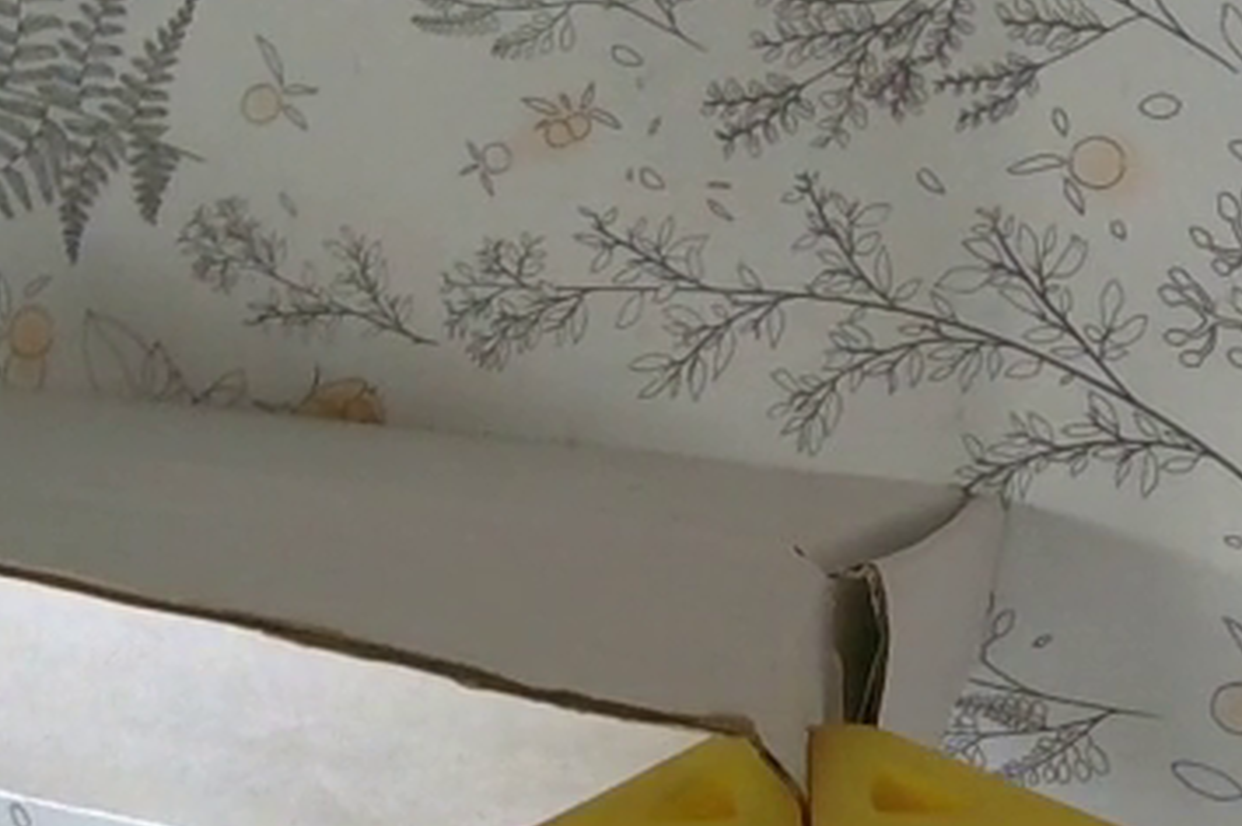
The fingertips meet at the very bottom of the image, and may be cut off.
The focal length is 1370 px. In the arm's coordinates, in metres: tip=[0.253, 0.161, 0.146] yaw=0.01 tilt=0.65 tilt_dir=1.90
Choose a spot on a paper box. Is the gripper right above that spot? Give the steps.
Paper box: at (341, 642)
Spot straight below the gripper: (982, 643)
Offset right in the picture ≈ -0.037 m
Offset up in the picture ≈ 0.010 m
Picture right, in the arm's axes = (cos(yaw), sin(yaw)) = (cos(0.01), sin(0.01)) = (1.000, 0.010)
Picture up, in the arm's axes = (-sin(yaw), cos(yaw)) = (-0.010, 1.000)
Move = offset right × picture right + offset up × picture up = -0.037 × (1.000, 0.010) + 0.010 × (-0.010, 1.000) = (-0.037, 0.010) m
Goal = tip + move = (0.253, 0.161) + (-0.037, 0.010) = (0.216, 0.171) m
Length of the move = √((-0.037)² + 0.010²) = 0.038 m
Lined up (within 0.02 m)? 0.038 ≥ 0.02, so no
